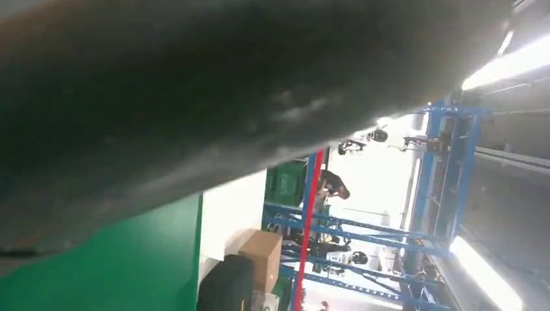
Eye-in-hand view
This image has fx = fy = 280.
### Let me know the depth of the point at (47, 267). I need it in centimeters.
~34.9 centimetres

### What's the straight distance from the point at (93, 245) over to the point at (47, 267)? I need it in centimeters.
~6.7 centimetres

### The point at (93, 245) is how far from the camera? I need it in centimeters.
~41.4 centimetres

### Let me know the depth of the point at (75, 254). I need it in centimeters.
~38.7 centimetres

